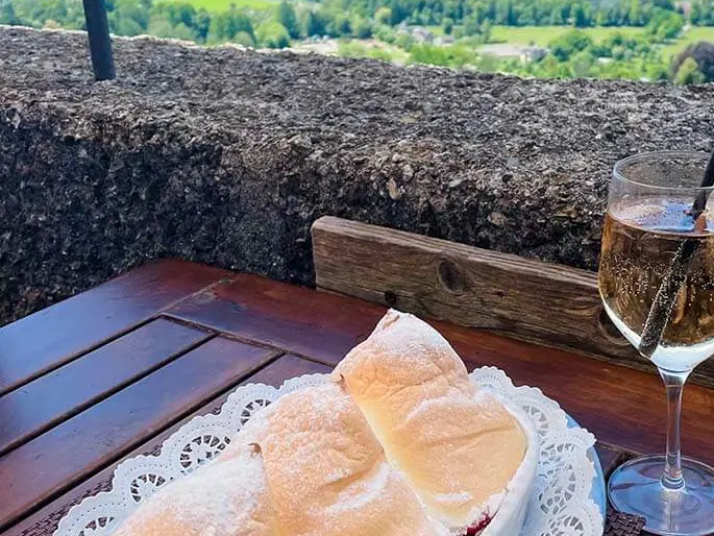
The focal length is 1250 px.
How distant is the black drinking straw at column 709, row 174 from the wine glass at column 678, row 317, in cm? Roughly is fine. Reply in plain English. The distance separating the wine glass at column 678, row 317 and the black drinking straw at column 709, row 174 is roughly 8 cm.
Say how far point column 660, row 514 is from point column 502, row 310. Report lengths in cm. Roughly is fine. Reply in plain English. A straight line from point column 660, row 514 to point column 502, row 310 would be 28 cm long.
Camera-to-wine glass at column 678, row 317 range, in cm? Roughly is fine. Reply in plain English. Looking through the camera, the wine glass at column 678, row 317 is about 64 cm away.
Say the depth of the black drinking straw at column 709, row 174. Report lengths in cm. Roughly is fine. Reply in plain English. The black drinking straw at column 709, row 174 is at a depth of 66 cm.
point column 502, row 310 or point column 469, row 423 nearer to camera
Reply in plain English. Point column 502, row 310 and point column 469, row 423 differ in depth, and the closer of them is point column 469, row 423.
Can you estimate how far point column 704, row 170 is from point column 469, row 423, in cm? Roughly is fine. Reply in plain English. The actual distance between point column 469, row 423 and point column 704, row 170 is close to 19 cm.
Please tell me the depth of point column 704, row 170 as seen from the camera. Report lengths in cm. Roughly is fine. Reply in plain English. Relative to the camera, point column 704, row 170 sits at a depth of 67 cm.
